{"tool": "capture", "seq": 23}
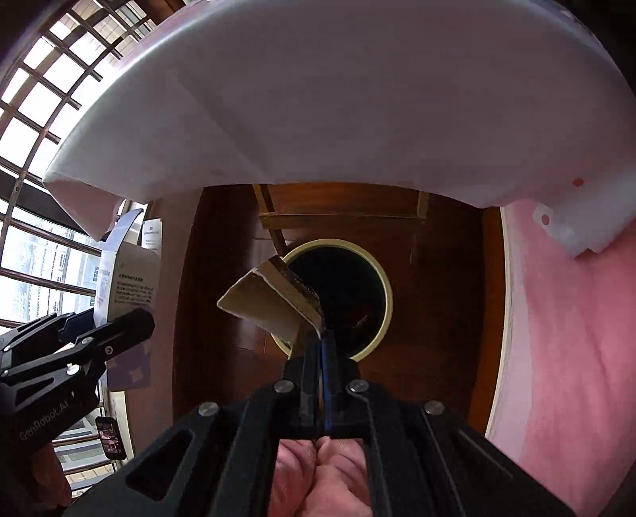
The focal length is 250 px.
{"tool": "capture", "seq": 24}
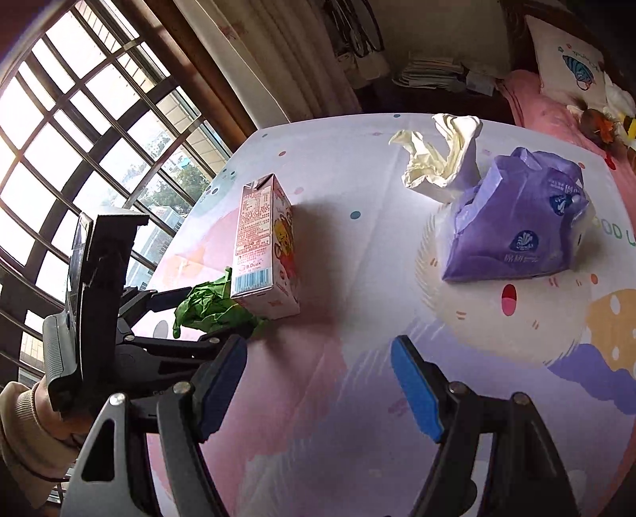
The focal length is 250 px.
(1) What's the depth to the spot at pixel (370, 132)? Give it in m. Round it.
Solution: 0.29 metres
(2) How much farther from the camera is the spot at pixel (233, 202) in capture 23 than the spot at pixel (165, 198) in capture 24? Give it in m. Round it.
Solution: 0.26 metres
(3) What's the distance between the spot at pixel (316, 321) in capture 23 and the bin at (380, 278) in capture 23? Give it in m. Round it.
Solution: 0.32 metres
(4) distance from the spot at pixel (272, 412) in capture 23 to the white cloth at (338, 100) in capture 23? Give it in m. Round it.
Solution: 0.13 metres
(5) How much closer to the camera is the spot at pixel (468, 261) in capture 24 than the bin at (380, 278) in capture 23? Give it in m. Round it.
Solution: 0.28 metres
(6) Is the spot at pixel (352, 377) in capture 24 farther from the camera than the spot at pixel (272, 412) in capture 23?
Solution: Yes
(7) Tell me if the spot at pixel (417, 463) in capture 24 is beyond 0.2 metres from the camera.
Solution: No
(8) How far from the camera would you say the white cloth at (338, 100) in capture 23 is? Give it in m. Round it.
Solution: 0.09 metres
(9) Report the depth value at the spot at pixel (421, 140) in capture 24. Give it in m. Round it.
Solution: 0.18 metres
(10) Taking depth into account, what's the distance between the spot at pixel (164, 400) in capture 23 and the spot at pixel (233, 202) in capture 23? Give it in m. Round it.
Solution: 0.76 metres
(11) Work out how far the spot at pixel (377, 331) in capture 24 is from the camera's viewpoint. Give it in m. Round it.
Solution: 0.17 metres
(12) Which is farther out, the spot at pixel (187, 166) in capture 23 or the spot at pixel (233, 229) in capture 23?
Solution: The spot at pixel (233, 229) in capture 23
